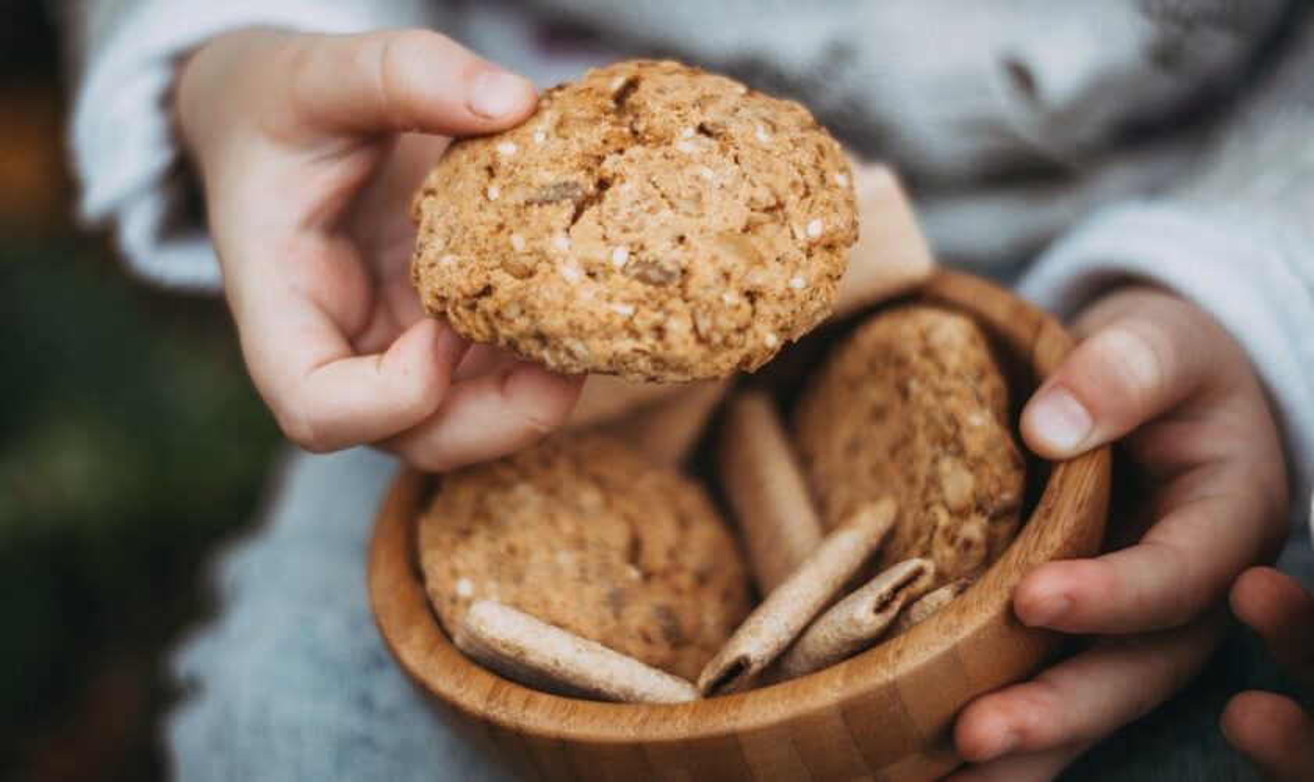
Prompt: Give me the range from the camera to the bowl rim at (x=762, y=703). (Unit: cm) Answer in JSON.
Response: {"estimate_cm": 26.4}

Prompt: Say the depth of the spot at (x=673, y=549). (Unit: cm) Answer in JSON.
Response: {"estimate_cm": 32.5}

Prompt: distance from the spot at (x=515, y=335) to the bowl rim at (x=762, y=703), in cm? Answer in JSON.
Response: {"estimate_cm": 7.2}

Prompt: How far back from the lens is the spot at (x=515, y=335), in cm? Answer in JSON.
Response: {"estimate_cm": 27.3}

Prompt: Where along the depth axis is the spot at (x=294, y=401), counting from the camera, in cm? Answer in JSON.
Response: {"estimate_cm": 30.8}

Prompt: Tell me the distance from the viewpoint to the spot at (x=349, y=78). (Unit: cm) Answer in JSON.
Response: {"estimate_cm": 31.2}

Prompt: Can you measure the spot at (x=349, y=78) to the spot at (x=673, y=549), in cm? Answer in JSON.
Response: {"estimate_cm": 11.0}

